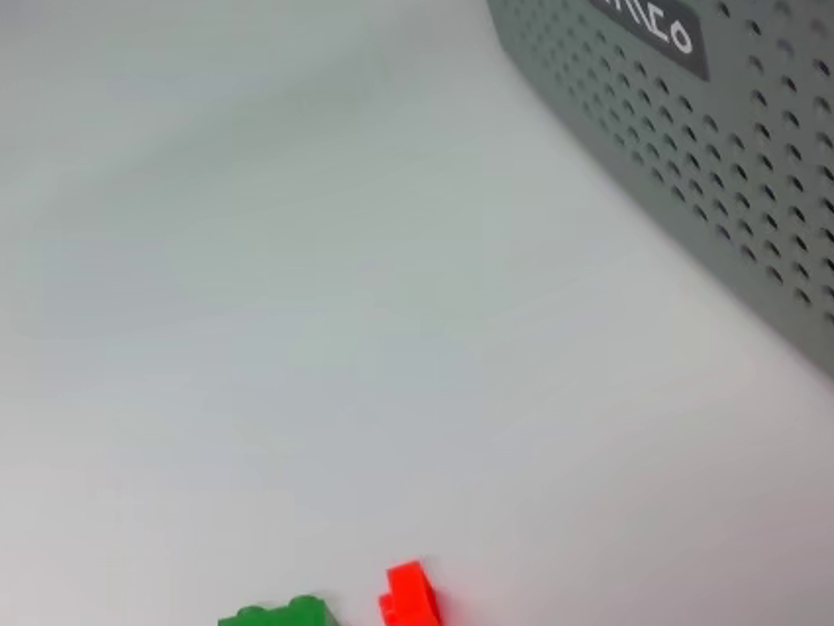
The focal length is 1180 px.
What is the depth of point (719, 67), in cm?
28.3
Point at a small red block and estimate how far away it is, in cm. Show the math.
Pixel: (409, 609)
Edge pixels: (381, 614), (434, 599)
Size in pixels = sqrt((434 - 381)^2 + (614 - 599)^2) = 55 px
True size ≈ 1.5 cm
Depth = focal length * true size / size in pixels = 1180 * 1.5 / 55 = 32.2 cm
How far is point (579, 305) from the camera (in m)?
0.372
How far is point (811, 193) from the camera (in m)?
0.275
